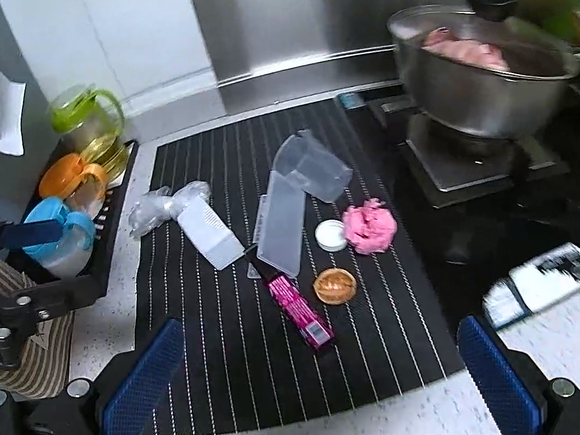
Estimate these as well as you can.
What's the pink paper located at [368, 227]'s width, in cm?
Roughly 5.0cm.
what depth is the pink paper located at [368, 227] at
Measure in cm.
The pink paper located at [368, 227] sits about 31.9cm away.
